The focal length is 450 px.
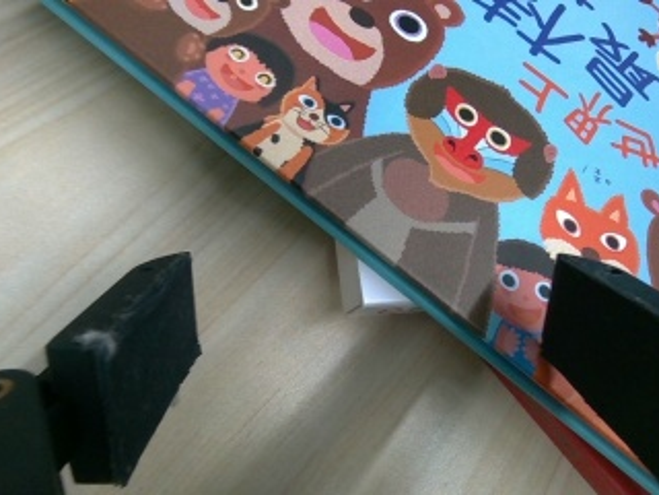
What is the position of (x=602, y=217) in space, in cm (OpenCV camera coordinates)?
(7.8, -0.8, 12.6)

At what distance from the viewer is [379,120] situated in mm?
120

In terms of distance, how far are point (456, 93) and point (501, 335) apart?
0.227ft

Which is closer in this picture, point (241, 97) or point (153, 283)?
point (153, 283)

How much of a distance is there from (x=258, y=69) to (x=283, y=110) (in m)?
0.013

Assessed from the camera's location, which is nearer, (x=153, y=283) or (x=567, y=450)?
(x=153, y=283)

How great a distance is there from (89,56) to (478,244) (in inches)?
5.10

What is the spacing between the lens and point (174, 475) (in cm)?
10.8

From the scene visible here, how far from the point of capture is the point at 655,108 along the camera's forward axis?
14.7 centimetres

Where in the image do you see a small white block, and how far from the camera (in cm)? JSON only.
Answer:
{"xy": [363, 287], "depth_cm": 11.3}

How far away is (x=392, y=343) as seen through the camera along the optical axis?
0.431ft

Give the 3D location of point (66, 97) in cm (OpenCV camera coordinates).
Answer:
(-7.8, -4.4, 13.2)

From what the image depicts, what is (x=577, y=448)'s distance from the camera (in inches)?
4.92

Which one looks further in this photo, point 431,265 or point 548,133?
point 548,133

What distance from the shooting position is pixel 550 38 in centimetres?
14.5

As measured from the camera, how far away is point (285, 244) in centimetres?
13.4

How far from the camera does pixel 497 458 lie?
0.416 feet

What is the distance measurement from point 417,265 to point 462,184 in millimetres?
28
